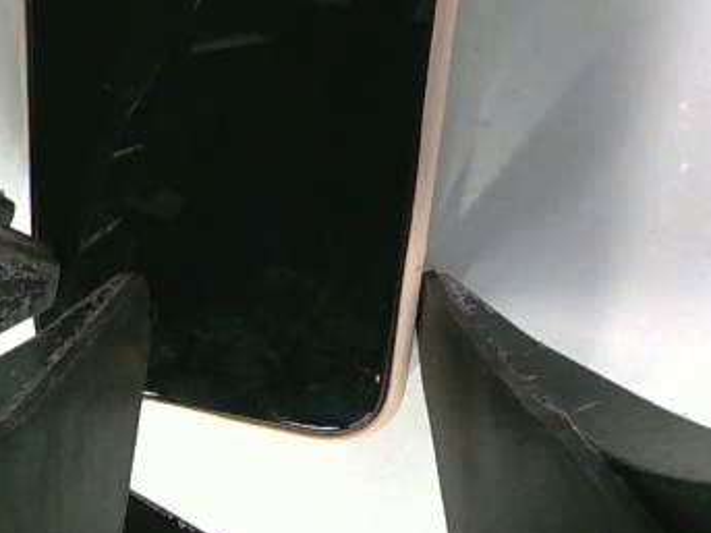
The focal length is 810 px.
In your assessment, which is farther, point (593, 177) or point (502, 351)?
point (593, 177)

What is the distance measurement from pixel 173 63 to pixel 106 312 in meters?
0.048

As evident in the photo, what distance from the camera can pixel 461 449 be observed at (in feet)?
0.388

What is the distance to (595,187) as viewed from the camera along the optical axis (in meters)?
0.144

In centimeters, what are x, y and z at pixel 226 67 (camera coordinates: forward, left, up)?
(13.9, 2.3, 3.5)

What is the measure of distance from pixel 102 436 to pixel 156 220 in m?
0.052

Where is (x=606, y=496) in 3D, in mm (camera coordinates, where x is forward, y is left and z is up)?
(66, -19, -17)

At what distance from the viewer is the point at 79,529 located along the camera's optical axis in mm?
102

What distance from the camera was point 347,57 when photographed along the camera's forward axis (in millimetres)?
135

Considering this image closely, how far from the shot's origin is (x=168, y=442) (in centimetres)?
18.6

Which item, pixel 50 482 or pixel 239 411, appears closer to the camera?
pixel 50 482

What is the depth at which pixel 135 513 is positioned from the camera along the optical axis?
0.196m

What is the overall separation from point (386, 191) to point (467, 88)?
23 millimetres

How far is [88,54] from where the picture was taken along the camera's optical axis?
5.59 inches

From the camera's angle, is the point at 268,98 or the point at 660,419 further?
the point at 268,98

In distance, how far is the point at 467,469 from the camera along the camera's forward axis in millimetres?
114

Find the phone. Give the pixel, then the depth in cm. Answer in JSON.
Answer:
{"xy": [237, 9], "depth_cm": 13.4}

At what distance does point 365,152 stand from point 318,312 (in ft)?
0.106
